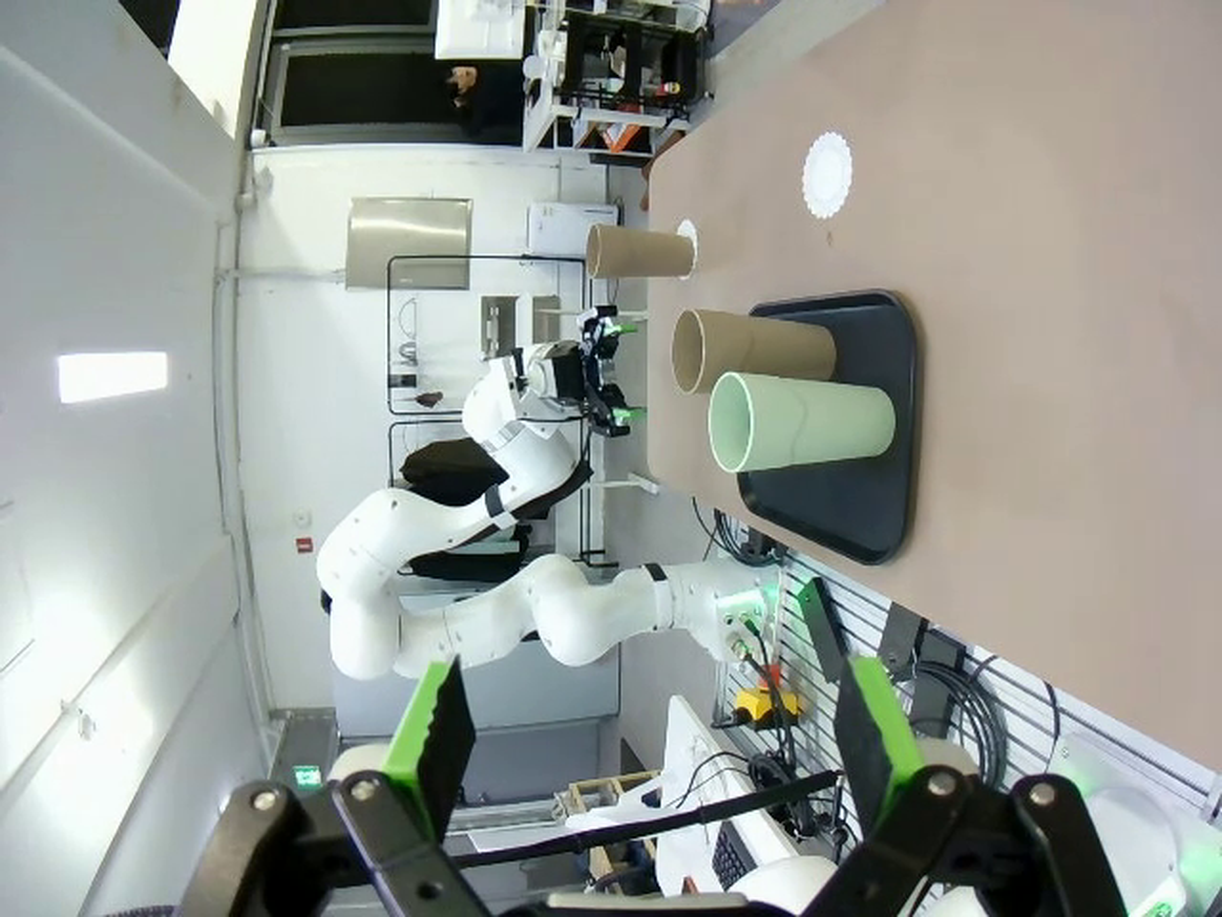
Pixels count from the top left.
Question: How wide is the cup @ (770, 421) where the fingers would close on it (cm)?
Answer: 7.2

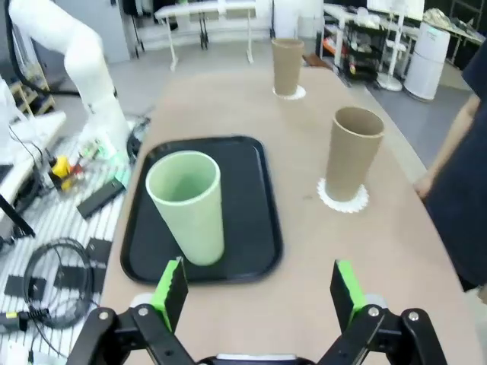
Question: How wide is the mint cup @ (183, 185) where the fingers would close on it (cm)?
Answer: 7.5

